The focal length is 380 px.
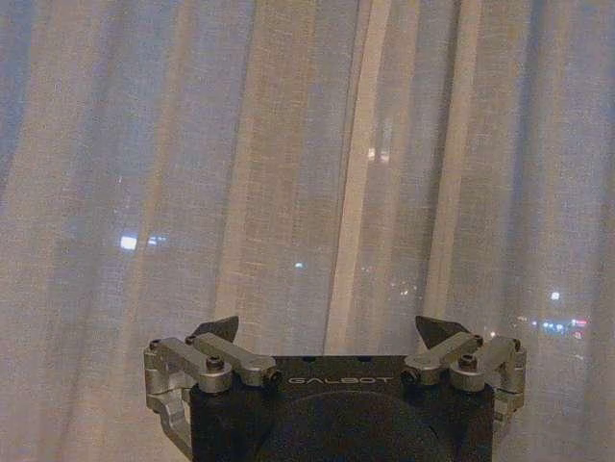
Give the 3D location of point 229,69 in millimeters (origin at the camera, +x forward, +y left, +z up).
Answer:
(413, 87, 182)

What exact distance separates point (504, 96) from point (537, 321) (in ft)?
0.801

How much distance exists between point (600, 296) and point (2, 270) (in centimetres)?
63.0

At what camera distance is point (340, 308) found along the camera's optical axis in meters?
0.404

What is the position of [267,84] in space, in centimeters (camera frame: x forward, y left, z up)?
(41.1, 4.5, 16.5)

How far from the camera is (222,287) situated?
1.329ft

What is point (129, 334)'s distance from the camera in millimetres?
406

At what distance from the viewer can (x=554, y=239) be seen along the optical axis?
39.8 centimetres

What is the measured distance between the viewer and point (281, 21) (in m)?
0.414

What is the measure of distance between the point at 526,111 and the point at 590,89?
69 millimetres

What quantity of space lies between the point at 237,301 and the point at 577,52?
454mm

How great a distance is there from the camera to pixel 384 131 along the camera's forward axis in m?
0.409

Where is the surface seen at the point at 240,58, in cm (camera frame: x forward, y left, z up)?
(41.3, 7.5, 19.5)

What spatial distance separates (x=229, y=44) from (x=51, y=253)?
0.298 m

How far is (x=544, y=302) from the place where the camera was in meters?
0.396

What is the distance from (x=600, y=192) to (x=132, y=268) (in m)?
0.506

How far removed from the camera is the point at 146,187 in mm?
410

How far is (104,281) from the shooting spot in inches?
16.06
